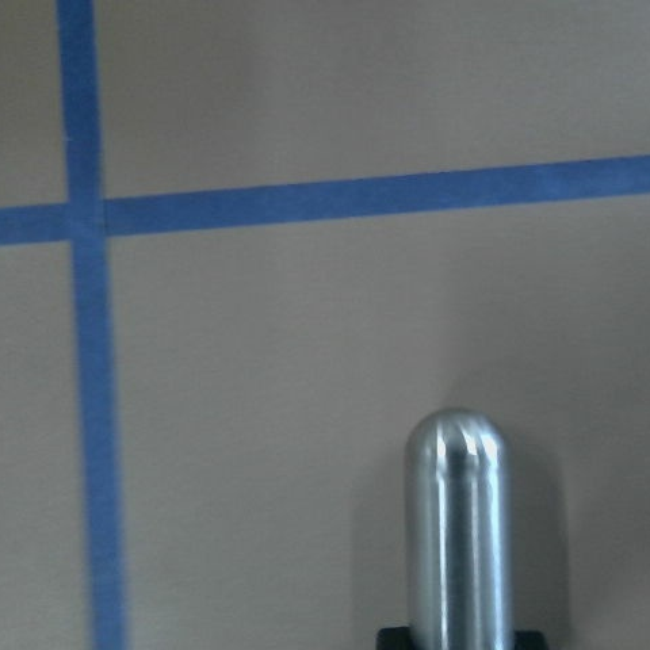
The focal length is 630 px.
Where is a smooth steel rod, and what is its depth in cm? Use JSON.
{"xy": [461, 608], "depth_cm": 14.0}
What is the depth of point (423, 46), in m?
0.163
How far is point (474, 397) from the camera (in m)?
0.163
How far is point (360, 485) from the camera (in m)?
0.163
